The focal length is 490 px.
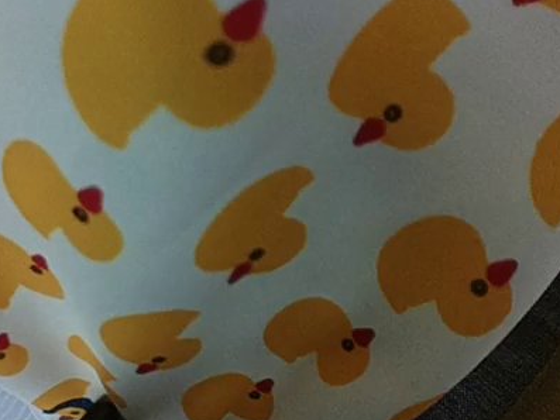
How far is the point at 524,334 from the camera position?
108 millimetres

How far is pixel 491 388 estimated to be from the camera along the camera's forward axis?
108mm

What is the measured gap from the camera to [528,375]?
0.107 m

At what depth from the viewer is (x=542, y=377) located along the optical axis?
0.104 m

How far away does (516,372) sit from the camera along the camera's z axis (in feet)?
0.352

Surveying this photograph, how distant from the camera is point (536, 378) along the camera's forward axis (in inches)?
4.17

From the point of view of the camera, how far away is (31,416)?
199 mm
